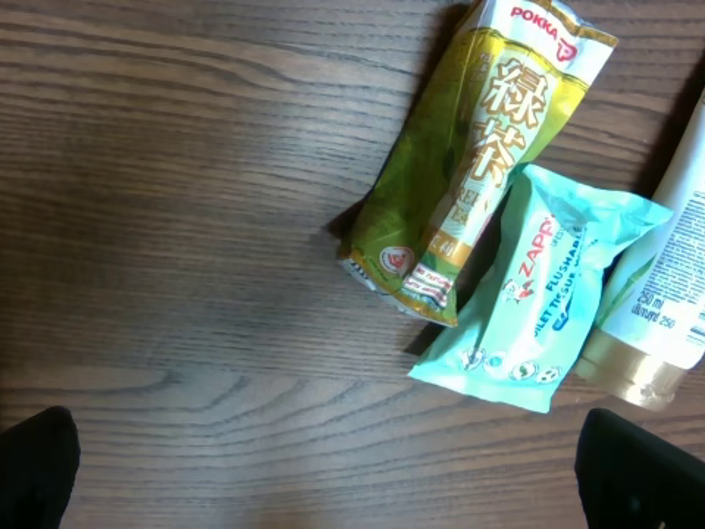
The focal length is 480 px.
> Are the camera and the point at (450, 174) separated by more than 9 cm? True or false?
True
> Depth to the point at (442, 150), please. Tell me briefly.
Roughly 19.5 cm.
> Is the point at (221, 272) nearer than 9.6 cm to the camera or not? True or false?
False
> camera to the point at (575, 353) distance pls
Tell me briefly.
Around 24.4 cm.
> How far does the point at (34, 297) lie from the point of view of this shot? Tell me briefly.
Maybe 22.1 cm.
